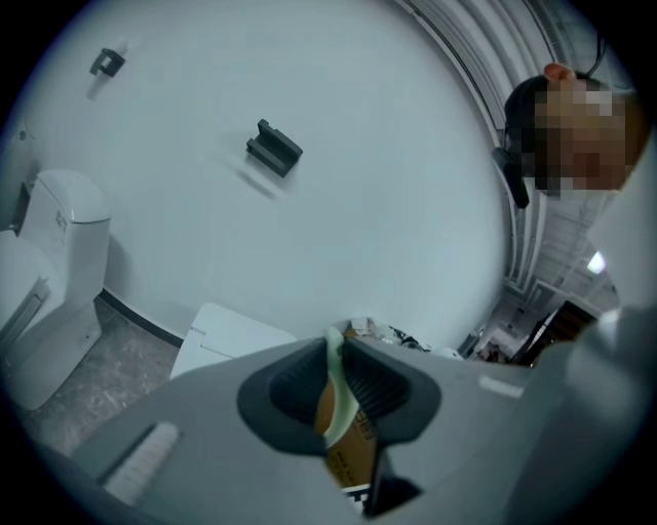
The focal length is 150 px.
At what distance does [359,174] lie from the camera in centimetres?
58.7

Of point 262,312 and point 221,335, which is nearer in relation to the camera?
point 221,335

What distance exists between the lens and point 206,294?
0.556 m

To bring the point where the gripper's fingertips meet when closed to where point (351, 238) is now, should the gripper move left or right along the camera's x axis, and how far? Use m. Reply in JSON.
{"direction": "right", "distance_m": 0.085}

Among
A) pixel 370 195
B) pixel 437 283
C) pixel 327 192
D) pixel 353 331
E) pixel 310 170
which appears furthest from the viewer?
pixel 437 283

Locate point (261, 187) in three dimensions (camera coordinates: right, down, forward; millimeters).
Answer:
(-250, -270, 497)

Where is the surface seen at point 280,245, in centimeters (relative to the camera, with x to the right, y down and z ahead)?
(-19.8, -6.5, 59.4)

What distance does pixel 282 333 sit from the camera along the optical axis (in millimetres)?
600

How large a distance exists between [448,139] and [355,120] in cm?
64.2

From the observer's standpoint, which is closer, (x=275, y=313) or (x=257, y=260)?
(x=257, y=260)

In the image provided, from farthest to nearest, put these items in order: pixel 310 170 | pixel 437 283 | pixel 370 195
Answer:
pixel 437 283
pixel 370 195
pixel 310 170

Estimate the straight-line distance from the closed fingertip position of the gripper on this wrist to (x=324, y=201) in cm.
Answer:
56.0

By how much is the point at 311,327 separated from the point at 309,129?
0.908m

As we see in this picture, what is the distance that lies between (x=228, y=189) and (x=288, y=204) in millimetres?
229

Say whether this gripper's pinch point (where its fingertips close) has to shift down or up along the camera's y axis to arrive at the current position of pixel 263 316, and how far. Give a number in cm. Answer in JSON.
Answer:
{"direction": "down", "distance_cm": 20.6}

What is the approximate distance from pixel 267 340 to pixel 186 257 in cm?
45.8

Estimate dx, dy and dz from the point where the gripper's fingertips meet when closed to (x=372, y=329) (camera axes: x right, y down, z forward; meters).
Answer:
(0.225, 0.330, 0.704)

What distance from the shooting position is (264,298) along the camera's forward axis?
2.132 feet

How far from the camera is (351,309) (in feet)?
2.722

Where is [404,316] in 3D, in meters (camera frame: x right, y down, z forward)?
(0.540, 0.398, 1.027)

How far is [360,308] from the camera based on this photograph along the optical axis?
2.790 feet

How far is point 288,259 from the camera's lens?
62.5 centimetres

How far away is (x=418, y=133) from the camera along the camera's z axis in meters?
0.586

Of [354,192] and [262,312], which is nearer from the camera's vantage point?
[354,192]

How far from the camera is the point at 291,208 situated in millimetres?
558

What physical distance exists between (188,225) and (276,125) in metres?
0.486

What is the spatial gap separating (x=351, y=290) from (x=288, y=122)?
0.785m
